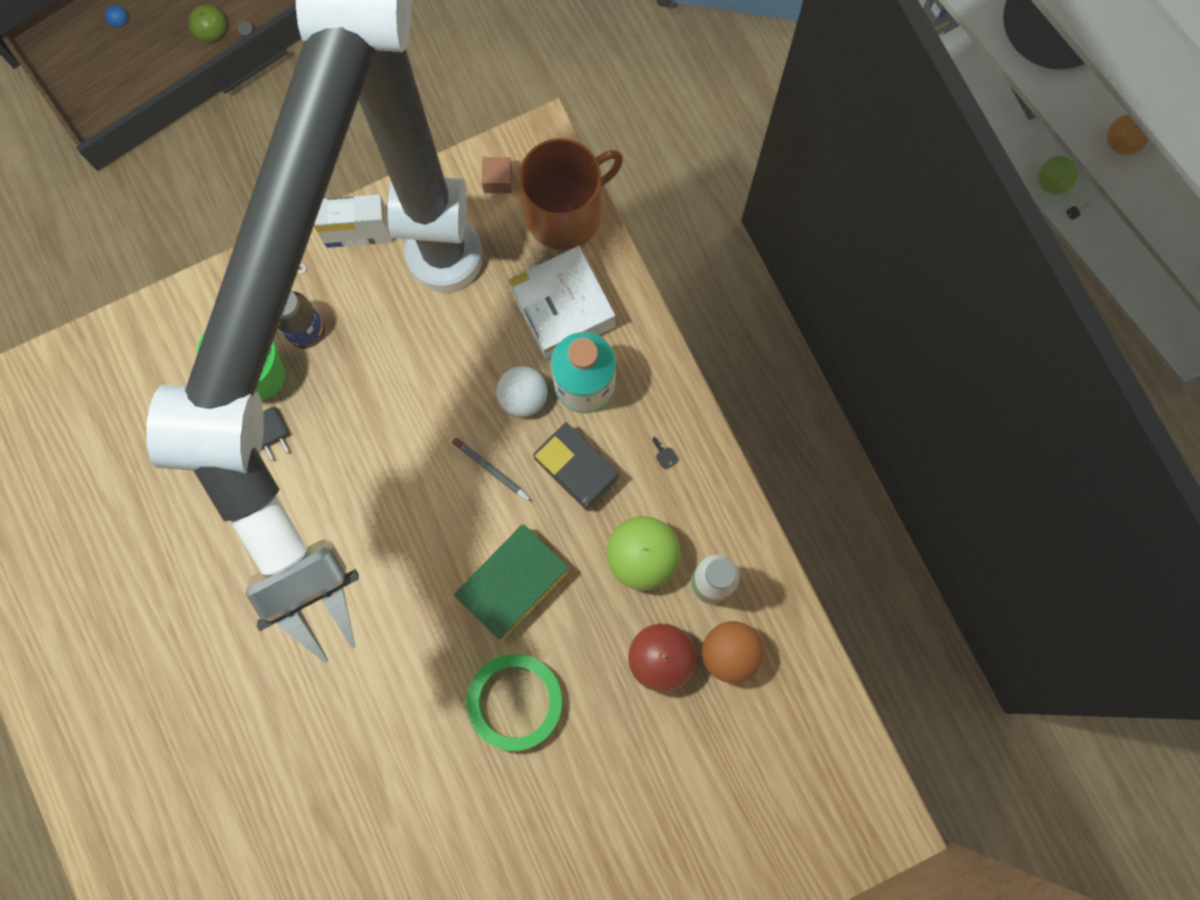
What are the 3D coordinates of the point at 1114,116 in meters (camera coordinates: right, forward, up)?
(0.866, 2.277, 0.561)

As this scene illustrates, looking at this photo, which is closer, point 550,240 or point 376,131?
point 376,131

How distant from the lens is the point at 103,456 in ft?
5.038

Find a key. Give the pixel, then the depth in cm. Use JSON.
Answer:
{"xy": [665, 455], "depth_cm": 153.0}

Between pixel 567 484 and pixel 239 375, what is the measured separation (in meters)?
0.517

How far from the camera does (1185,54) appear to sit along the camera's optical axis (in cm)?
206.6

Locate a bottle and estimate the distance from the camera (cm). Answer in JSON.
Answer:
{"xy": [714, 579], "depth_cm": 137.9}

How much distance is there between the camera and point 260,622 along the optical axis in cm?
110.9

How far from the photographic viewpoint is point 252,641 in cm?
149.7

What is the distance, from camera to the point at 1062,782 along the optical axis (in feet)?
7.561

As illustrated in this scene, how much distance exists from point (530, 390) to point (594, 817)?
469 millimetres

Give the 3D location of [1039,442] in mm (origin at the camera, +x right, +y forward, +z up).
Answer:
(531, 1636, 9)

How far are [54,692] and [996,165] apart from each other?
1.164 m

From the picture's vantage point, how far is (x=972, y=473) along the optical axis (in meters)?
1.917

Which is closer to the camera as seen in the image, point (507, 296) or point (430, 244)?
point (430, 244)

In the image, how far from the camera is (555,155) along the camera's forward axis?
152.1 centimetres

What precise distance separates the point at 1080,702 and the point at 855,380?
635 millimetres

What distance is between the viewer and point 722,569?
1381mm
